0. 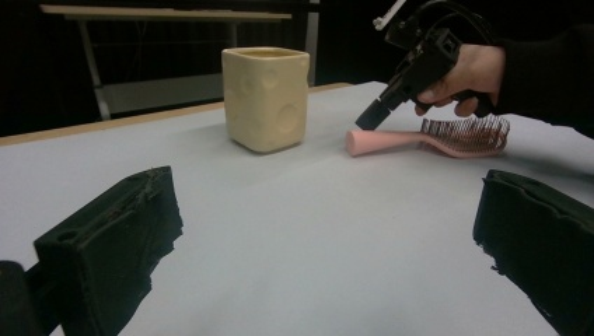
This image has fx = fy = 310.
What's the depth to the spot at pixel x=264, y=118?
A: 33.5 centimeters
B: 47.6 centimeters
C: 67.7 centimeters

A

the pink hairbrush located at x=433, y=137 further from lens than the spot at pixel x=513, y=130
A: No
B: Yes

A

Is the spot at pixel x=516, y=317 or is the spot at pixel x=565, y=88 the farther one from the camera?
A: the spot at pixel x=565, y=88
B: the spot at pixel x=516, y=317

A

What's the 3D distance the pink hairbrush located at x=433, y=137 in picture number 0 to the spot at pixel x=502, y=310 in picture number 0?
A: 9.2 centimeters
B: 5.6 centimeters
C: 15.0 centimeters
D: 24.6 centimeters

D

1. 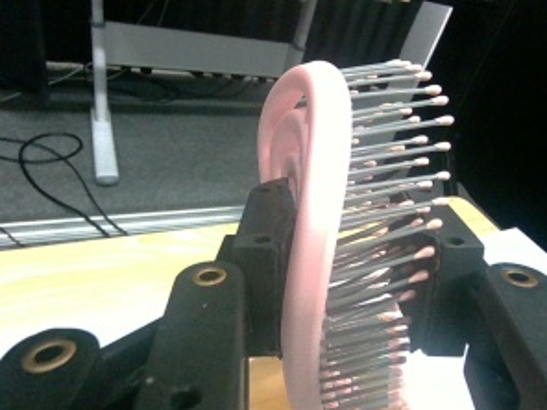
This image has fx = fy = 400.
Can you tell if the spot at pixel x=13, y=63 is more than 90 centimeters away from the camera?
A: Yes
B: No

A

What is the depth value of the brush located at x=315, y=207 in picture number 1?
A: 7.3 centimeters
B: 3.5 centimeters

A

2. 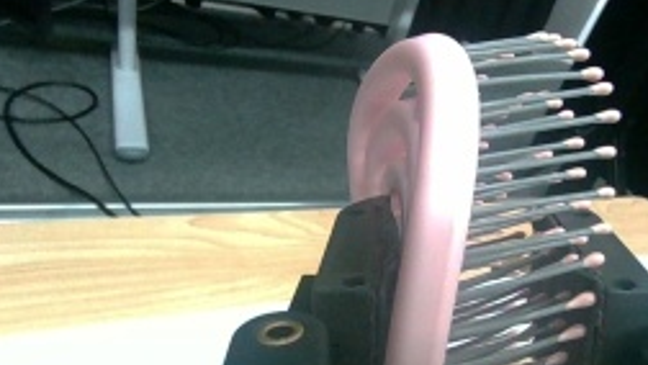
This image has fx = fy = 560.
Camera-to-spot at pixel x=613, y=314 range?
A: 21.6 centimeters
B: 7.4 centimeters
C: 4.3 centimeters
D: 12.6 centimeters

B

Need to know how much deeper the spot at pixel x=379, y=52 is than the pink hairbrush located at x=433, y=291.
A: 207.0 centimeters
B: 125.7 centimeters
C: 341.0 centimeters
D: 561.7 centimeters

A

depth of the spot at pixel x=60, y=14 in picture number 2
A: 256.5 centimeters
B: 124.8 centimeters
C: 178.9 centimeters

C

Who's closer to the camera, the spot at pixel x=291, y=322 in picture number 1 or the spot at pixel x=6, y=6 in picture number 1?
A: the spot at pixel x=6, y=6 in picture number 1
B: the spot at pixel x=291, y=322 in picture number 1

B

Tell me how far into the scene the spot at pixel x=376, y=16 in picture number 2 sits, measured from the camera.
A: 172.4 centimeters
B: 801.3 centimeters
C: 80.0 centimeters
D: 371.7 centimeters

A

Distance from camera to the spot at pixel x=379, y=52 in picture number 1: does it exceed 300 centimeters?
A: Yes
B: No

B

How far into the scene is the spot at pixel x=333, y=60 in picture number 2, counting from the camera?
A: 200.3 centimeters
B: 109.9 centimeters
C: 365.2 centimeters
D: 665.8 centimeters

A

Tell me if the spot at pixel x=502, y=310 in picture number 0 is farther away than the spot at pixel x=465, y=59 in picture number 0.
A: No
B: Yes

A

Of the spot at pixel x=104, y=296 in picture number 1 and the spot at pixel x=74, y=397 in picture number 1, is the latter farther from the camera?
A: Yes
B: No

B

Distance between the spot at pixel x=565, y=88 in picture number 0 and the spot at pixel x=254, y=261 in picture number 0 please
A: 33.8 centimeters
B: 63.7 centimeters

A

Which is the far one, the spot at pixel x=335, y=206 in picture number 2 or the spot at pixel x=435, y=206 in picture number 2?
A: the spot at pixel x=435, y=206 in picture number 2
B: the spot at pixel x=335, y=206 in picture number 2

B

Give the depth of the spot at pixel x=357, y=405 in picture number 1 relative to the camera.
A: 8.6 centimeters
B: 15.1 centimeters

A

